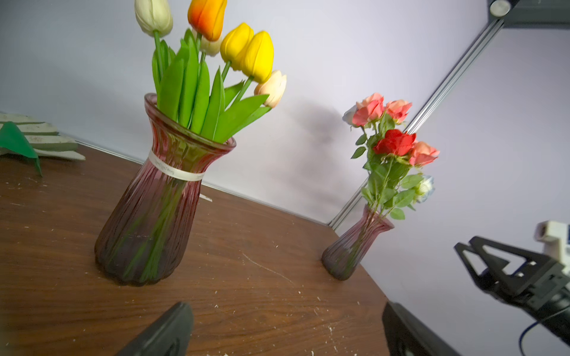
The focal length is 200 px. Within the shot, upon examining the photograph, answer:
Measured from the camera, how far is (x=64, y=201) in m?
0.30

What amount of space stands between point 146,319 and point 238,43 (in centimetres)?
32.1

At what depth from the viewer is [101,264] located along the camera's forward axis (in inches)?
9.61

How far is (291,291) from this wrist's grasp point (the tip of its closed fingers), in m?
0.37

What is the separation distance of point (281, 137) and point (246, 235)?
0.31 m

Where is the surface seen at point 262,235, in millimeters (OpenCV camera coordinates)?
(-60, 108, 538)

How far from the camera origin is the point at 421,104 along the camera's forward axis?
31.94 inches

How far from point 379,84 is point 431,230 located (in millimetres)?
525

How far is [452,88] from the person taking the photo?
2.686 ft

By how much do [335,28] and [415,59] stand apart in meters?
0.35

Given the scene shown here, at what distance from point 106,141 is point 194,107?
0.40 metres

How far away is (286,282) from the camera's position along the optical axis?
0.45 meters

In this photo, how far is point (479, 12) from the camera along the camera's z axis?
69.1 cm

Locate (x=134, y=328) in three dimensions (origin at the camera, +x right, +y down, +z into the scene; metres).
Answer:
(-0.174, 0.146, 0.229)

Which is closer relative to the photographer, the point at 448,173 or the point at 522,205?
the point at 522,205

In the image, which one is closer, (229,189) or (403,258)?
(229,189)

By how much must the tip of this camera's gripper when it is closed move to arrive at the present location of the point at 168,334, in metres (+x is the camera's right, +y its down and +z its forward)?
(-0.046, 0.002, -0.017)

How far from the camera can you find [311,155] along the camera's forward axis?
720mm

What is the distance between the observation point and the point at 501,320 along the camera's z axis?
0.56 metres

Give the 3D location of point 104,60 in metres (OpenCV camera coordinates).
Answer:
(-0.355, -0.244, 0.393)

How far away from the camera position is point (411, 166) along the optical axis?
1.609ft

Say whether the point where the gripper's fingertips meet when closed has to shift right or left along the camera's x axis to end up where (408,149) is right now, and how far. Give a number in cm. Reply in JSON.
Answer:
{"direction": "right", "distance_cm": 29.0}

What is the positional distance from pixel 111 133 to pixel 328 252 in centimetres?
63.0

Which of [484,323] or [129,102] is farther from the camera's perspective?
[484,323]

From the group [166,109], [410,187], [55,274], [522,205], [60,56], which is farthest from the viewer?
[522,205]

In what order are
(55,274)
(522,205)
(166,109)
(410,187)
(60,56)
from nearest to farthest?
(166,109) < (55,274) < (60,56) < (410,187) < (522,205)

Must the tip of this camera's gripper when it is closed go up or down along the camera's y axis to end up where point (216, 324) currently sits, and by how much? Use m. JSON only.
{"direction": "down", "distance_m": 0.125}
